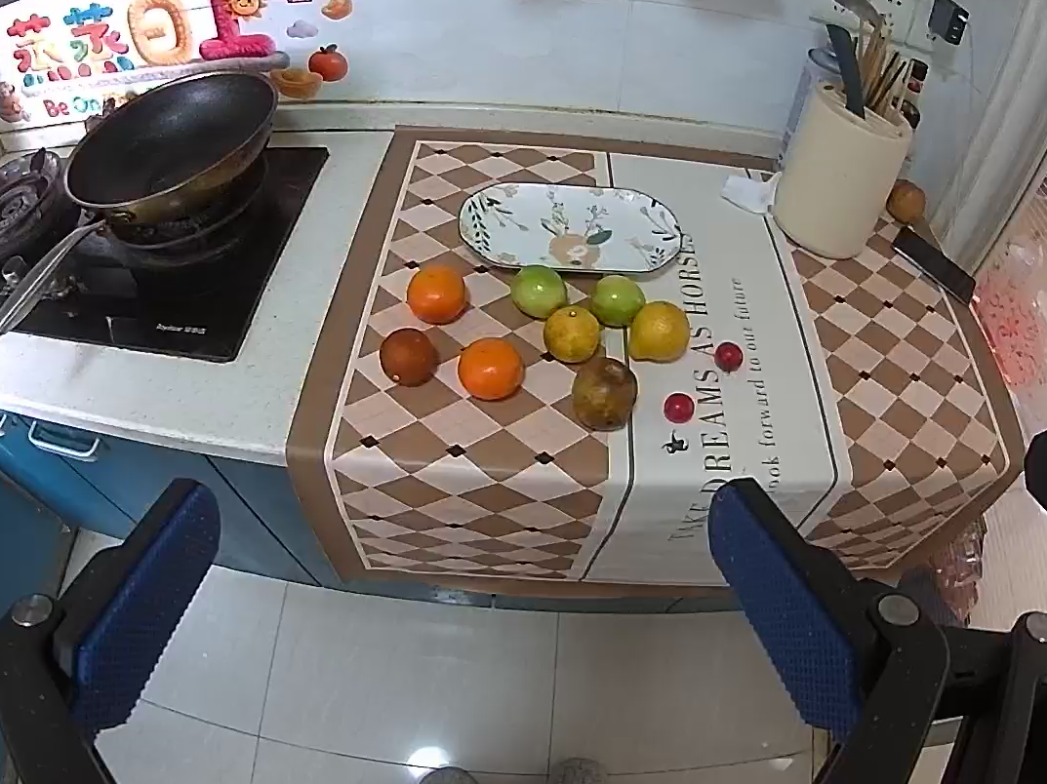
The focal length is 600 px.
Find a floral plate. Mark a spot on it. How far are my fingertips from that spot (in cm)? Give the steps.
Where the fingertips would meet: at (460, 462), depth ≈ 13.1 cm
Floral plate: at (513, 223), depth ≈ 74.4 cm
Ahead = object depth - fingertip depth = 74.4 - 13.1 = 61.3 cm
Right of the fingertips ≈ 6.6 cm
Down from the fingertips ≈ -13.9 cm
Distance = √(ahead² + right² + down²) = √(61.3² + 6.6² + (-13.9)²) = 63.2 cm
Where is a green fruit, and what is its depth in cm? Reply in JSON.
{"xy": [535, 290], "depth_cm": 62.1}
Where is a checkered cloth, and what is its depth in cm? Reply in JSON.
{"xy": [920, 426], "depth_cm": 52.9}
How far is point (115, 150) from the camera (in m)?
0.73
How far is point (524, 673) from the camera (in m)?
1.04
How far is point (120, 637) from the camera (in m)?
0.07
